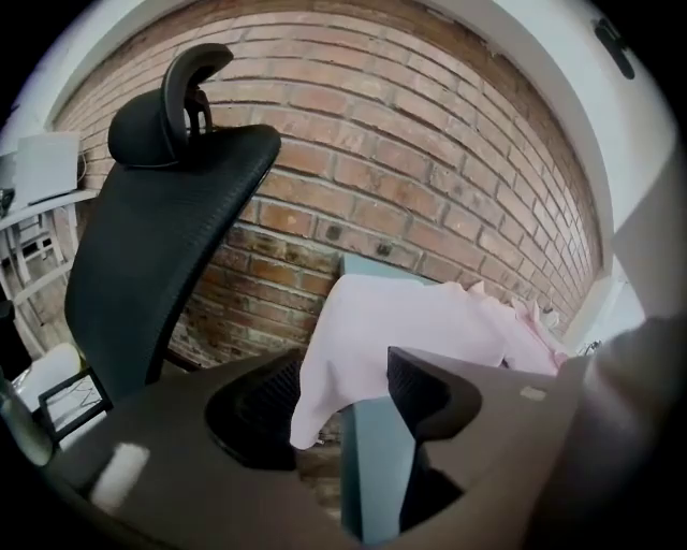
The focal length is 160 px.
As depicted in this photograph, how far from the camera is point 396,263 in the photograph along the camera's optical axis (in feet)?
1.11

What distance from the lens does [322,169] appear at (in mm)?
260

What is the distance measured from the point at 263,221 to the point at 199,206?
0.682ft

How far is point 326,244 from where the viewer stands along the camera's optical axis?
0.32 metres

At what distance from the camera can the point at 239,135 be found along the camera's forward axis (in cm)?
11.5

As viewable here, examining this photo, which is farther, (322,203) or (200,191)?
(322,203)

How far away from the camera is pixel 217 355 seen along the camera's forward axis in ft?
1.55

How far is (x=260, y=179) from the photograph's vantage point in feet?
0.35

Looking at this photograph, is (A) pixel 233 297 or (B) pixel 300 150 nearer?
(B) pixel 300 150

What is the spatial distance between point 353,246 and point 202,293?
1.377 ft

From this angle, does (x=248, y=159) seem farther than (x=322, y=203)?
No

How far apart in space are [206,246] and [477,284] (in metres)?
0.53

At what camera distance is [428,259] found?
33.7cm

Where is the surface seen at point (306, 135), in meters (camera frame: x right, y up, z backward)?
(-0.064, 0.243, -0.234)

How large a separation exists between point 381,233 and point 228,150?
0.28 metres

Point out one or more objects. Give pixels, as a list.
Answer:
- black office chair (161,214)

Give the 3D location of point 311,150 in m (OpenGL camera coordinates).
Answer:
(-0.054, 0.217, -0.246)

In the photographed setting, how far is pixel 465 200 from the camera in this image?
0.28 meters
